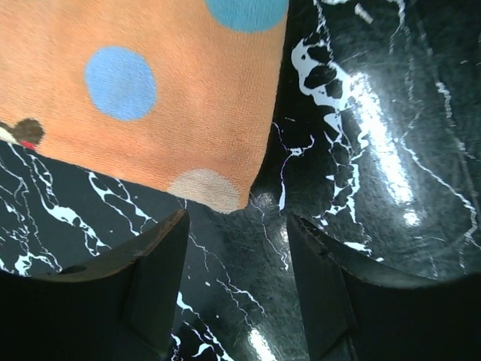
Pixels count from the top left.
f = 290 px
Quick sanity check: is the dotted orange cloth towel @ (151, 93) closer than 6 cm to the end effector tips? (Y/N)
N
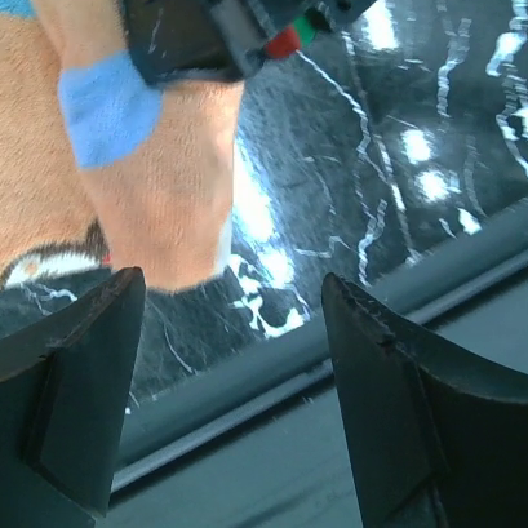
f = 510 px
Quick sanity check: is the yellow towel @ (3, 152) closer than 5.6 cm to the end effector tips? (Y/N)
N
